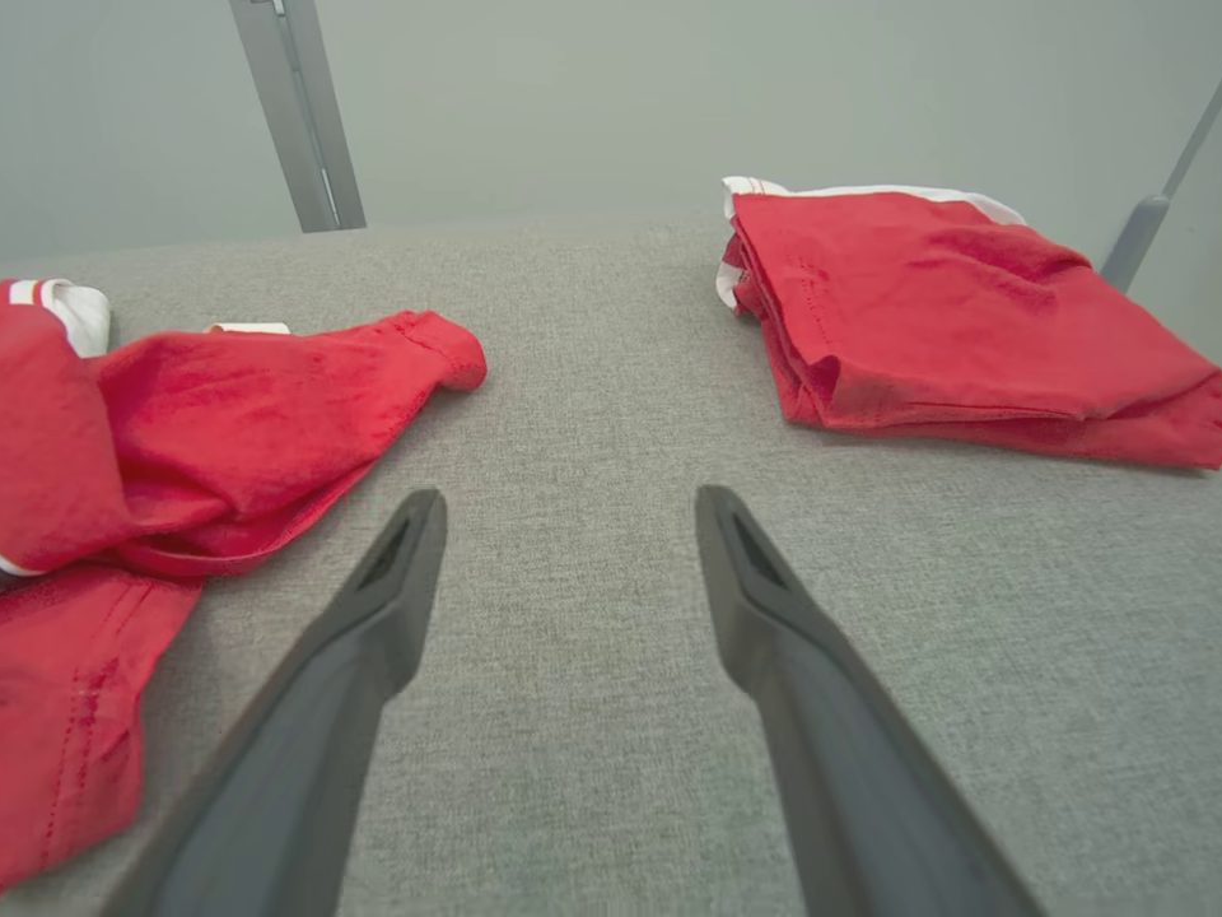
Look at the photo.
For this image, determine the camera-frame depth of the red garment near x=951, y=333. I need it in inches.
The camera is 9.1 in from the red garment near x=951, y=333.
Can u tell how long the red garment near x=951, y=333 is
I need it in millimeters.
That's around 172 mm.
